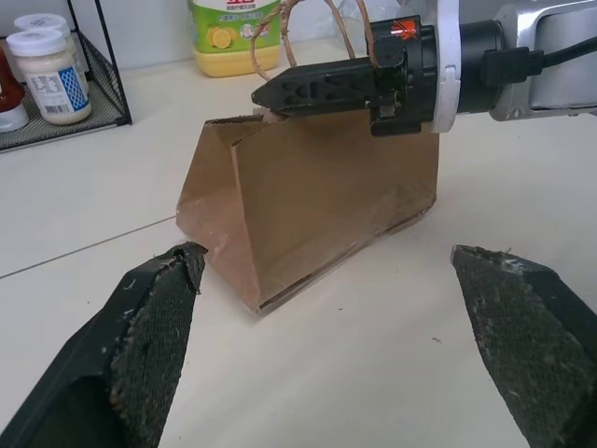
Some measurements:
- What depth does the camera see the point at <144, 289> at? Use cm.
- 7.0 cm
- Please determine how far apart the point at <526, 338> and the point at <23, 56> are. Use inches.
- 20.8 in
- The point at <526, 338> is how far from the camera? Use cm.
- 7.0 cm
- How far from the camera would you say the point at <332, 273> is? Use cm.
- 29.7 cm
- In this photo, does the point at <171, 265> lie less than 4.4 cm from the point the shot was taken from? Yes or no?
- no
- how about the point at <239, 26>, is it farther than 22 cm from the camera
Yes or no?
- yes
